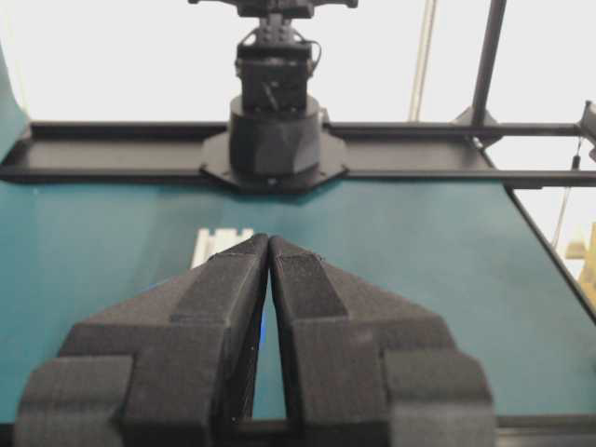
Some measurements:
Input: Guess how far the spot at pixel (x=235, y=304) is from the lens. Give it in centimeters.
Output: Approx. 10.8 centimeters
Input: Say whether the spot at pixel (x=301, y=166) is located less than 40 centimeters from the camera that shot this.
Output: No
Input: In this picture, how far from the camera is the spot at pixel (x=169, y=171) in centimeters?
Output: Approx. 81.4 centimeters
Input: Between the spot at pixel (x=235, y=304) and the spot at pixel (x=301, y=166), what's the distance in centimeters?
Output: Approx. 68.6 centimeters
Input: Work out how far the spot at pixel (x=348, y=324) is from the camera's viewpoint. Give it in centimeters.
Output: Approx. 8.9 centimeters
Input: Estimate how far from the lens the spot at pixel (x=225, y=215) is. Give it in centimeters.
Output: Approx. 74.2 centimeters
